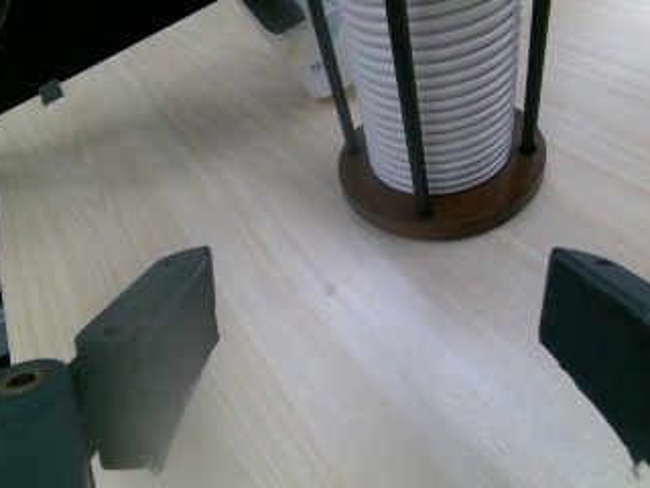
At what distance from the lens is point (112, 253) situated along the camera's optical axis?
0.871 ft

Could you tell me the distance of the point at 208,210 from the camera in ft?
0.88

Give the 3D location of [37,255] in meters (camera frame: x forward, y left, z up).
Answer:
(0.283, 0.181, -0.007)

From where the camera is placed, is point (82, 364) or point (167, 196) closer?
point (82, 364)

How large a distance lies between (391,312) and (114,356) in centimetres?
14.2

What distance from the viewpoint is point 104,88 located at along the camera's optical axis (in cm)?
41.9

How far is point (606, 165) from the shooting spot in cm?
21.1

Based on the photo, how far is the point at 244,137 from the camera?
307 mm

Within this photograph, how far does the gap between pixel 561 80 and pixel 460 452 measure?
0.734ft

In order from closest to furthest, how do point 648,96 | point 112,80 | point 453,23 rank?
point 453,23, point 648,96, point 112,80

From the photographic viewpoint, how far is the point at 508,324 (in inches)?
6.90

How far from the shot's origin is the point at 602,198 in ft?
0.66

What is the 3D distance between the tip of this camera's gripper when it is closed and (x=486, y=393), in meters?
0.08

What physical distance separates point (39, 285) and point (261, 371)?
161 millimetres

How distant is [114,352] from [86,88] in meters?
0.45

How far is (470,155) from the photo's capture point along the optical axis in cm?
19.5

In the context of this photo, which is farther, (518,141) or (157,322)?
(518,141)

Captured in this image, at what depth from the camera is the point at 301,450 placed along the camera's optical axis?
0.17 m

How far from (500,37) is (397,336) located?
0.405 ft

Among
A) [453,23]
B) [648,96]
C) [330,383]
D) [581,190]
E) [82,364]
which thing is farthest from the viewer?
[648,96]

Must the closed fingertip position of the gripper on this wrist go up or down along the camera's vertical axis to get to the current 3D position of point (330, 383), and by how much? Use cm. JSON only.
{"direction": "down", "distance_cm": 5.0}

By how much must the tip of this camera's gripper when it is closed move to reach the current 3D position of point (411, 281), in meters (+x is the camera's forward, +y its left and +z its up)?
(0.088, -0.027, -0.011)

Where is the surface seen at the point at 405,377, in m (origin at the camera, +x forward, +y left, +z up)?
(0.173, -0.032, -0.053)

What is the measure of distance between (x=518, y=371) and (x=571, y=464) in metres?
0.03

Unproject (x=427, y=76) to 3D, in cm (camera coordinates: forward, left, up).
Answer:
(16.6, -3.9, 6.4)

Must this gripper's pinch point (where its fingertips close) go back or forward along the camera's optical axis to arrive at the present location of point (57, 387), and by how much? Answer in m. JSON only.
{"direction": "back", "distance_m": 0.052}
